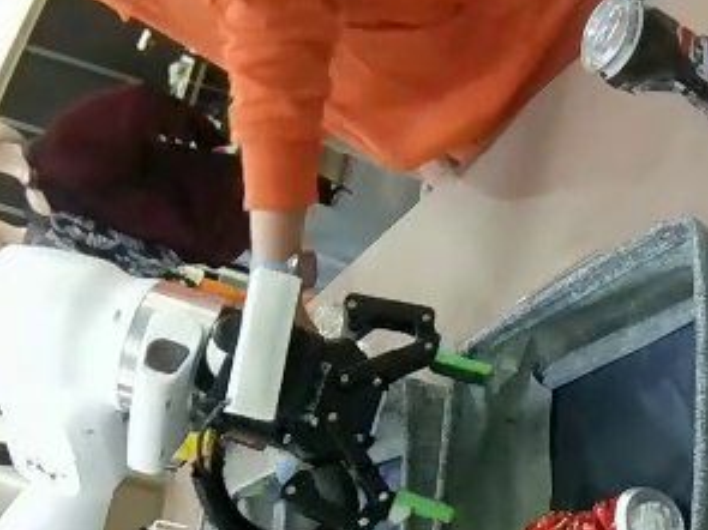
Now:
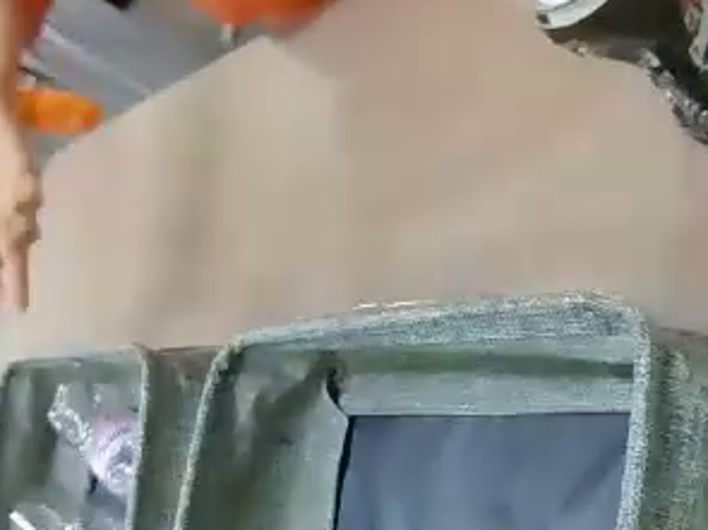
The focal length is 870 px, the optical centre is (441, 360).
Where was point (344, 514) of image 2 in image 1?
[558, 455]
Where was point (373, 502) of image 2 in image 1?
[576, 439]
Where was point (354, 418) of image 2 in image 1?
[555, 390]
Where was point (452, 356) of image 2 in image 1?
[602, 304]
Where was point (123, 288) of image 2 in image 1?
hidden
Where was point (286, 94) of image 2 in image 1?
[476, 205]
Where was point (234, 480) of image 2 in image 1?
[476, 450]
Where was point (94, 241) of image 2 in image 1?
hidden
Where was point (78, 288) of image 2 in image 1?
hidden
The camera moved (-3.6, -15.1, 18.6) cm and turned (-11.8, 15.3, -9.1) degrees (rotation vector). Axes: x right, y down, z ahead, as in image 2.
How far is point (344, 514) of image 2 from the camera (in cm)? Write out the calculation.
Match in image 1: (558, 455)
Lens distortion: small
Corrected for the turn = (558, 455) rotated by (11.8, -15.3, 9.1) degrees = (322, 274)
Disparity in y = 274 - 514 = -240 px
Pixels from centre = 274 - 360 = -86 px
Depth = (focal length × move down - pixels from centre × move ahead) / disparity = (870 × (-15.1) - (-86) × 18.6) / (-240) = (-13137 - (-1599.6)) / (-240) = -11537.4 / (-240) = 48.1 cm
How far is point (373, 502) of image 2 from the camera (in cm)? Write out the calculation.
Match in image 1: (576, 439)
Lens distortion: small
Corrected for the turn = (576, 439) rotated by (11.8, -15.3, 9.1) degrees = (343, 261)
Disparity in y = 261 - 502 = -241 px
Pixels from centre = 261 - 360 = -99 px
Depth = (focal length × move down - pixels from centre × move ahead) / disparity = (870 × (-15.1) - (-99) × 18.6) / (-241) = (-13137 - (-1841.4)) / (-241) = -11295.6 / (-241) = 46.9 cm
